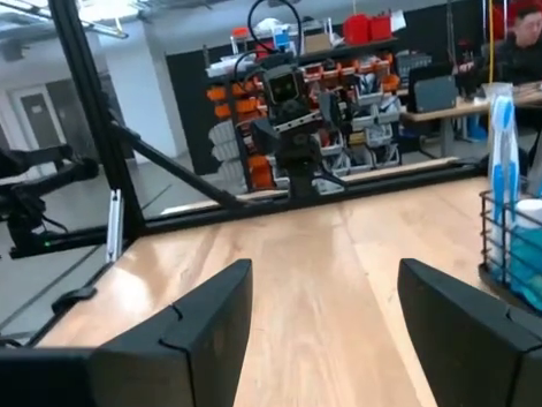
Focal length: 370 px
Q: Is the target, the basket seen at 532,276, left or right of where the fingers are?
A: Right.
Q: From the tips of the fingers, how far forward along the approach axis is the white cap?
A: 0.214 meters.
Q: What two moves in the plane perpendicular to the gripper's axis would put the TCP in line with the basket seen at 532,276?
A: Right by 0.206 meters, down by 0.116 meters.
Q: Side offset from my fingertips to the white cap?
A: Right by 0.206 meters.
